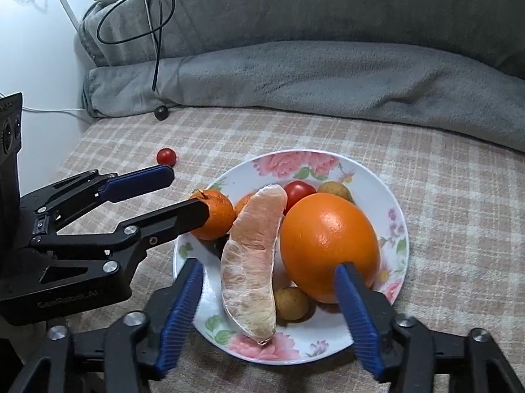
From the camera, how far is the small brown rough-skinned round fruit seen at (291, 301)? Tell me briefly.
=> 17.2 centimetres from the camera.
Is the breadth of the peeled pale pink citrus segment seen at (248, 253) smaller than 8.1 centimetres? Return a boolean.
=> True
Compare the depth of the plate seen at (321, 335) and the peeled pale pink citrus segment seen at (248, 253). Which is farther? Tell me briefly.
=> That's the peeled pale pink citrus segment.
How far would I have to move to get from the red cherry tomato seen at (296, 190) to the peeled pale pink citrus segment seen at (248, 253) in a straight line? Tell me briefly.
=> It's about 6.7 centimetres.
